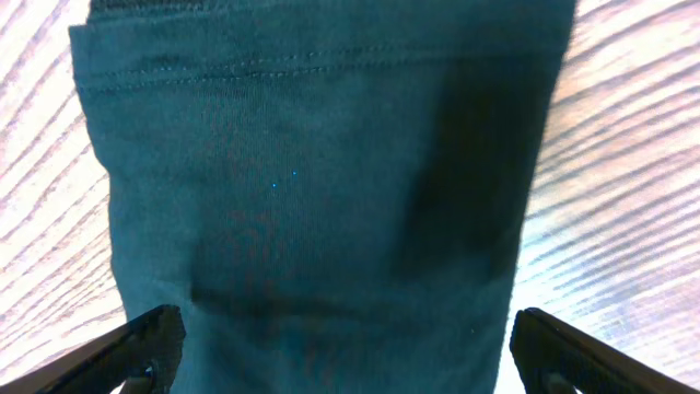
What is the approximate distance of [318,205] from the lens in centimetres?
13.5

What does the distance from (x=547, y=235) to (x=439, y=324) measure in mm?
55

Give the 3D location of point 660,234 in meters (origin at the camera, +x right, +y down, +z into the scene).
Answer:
(0.111, 0.014, 0.125)

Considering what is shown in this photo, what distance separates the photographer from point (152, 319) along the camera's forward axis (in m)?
0.082

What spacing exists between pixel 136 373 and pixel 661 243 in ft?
0.550

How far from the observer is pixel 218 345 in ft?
0.525

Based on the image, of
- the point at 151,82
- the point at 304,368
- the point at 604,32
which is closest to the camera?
the point at 604,32

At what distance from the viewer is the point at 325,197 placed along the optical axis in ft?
0.440

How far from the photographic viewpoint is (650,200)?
0.401ft

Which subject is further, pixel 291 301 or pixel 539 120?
pixel 291 301

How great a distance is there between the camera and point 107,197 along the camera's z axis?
0.518ft

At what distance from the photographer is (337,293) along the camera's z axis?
146mm

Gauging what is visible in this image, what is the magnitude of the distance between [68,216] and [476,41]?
0.189 metres

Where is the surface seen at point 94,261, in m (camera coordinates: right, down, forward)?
(-0.121, 0.032, 0.169)

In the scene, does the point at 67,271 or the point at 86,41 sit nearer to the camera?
the point at 86,41

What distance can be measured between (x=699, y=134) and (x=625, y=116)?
0.076 feet

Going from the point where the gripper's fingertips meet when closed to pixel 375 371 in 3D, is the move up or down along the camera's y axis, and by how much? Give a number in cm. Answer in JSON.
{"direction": "down", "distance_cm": 4.2}

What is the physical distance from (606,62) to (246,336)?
0.171 m

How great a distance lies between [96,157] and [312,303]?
110 millimetres

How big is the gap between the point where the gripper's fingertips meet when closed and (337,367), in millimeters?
74

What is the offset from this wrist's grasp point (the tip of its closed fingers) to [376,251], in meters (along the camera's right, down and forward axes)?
(0.012, -0.013, 0.043)

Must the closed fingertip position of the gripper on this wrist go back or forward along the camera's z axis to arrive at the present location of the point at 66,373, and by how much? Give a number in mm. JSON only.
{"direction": "back", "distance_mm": 36}

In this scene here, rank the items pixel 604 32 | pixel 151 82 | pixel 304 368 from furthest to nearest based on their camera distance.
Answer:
pixel 304 368 > pixel 151 82 > pixel 604 32

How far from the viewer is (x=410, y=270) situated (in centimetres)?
13.9

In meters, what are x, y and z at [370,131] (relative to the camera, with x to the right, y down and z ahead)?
(0.008, -0.022, 0.126)

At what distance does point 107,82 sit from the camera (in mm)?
138
